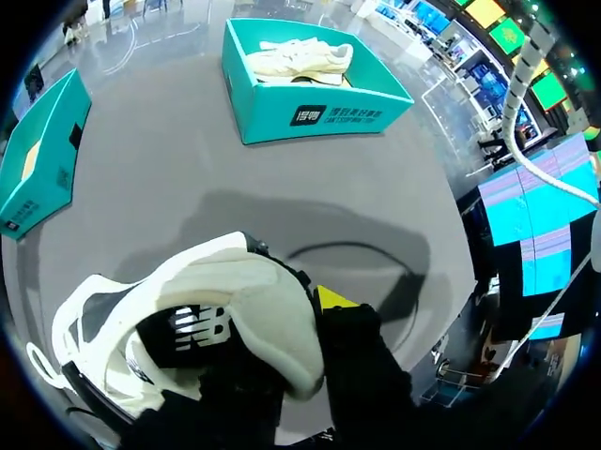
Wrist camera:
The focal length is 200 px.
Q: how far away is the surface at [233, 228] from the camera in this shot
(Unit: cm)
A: Around 29.7cm.
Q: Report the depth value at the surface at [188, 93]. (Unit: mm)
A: Around 324mm.
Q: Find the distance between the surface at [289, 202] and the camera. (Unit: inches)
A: Around 13.4in.
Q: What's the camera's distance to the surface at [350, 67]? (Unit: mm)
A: Around 466mm.
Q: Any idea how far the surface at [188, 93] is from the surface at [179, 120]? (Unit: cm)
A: Around 8.6cm.
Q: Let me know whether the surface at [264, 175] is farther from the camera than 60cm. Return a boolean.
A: False
